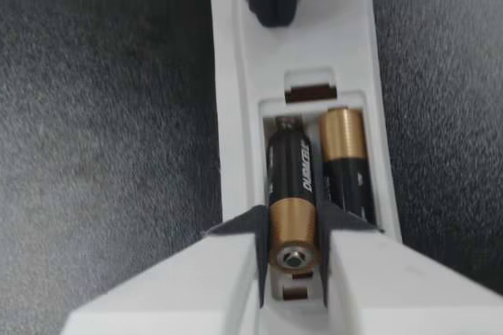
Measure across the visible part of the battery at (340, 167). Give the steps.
True size ≈ 1.3 cm
Endpoints: (324, 170), (368, 164)
Size in pixels = √((368 - 324)² + (170 - 164)²) = 44 px
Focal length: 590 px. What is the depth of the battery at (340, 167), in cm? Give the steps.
Distance = focal length × true size / size in pixels = 590 × 1.3 / 44 = 17.4 cm
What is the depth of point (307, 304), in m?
0.161
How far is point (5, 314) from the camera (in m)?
0.188
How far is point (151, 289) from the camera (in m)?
0.077
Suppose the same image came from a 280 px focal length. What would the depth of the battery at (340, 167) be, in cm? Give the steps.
Distance = focal length × true size / size in pixels = 280 × 1.3 / 44 = 8.3 cm
